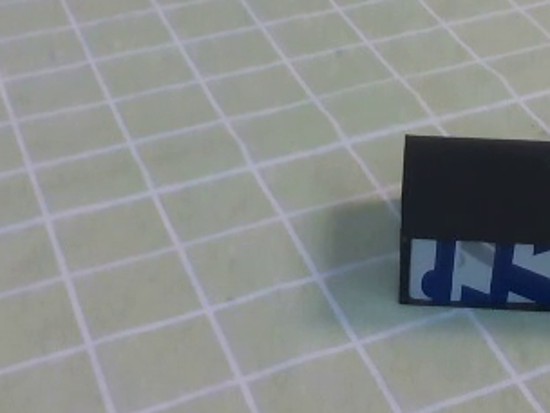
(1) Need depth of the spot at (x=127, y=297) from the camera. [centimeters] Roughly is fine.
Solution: 46 cm
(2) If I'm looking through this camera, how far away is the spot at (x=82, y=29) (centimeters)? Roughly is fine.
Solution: 63 cm
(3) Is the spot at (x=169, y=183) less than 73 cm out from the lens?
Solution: yep
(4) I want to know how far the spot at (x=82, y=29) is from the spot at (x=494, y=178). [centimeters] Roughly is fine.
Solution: 28 cm
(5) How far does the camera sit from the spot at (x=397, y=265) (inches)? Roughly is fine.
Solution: 18 in
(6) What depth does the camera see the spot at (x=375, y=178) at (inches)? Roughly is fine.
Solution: 20 in
